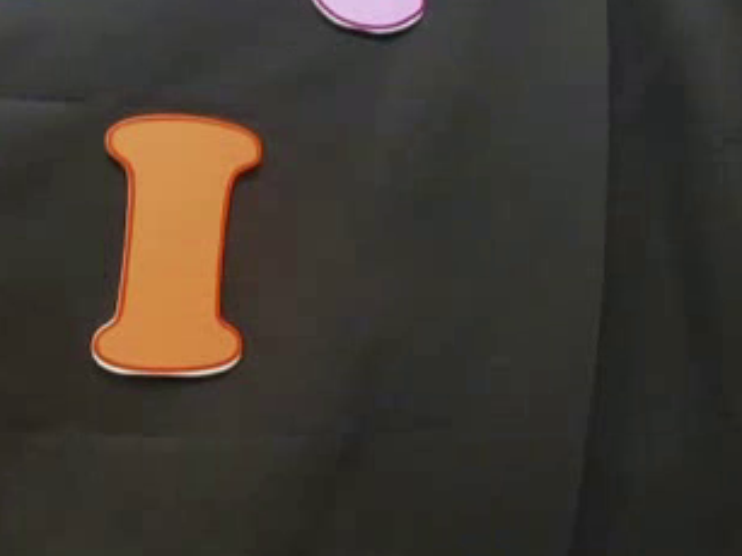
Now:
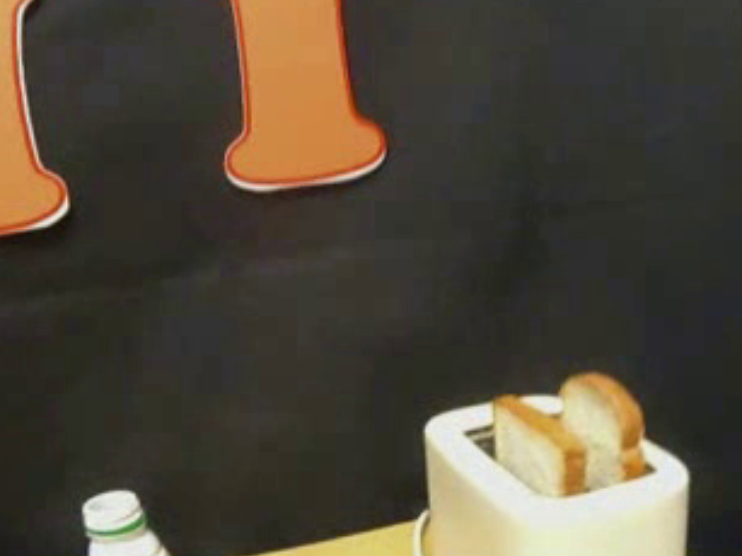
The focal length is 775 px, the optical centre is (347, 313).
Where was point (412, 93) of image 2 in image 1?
[274, 303]
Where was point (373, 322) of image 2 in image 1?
[195, 498]
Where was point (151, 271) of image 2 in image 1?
[6, 424]
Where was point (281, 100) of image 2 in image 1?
[155, 292]
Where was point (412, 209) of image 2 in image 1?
[252, 409]
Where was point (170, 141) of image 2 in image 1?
[48, 309]
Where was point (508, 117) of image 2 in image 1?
[356, 333]
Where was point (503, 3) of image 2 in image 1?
[379, 224]
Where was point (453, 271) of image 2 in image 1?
[275, 464]
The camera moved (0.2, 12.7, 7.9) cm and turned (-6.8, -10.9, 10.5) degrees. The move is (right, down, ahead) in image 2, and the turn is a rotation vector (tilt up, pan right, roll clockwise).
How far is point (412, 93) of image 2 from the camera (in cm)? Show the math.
In image 1: (274, 303)
Lens distortion: too large to triangulate
Depth ≈ 69.6 cm
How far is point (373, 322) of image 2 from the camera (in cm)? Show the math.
In image 1: (195, 498)
Lens distortion: too large to triangulate
Depth ≈ 73.1 cm
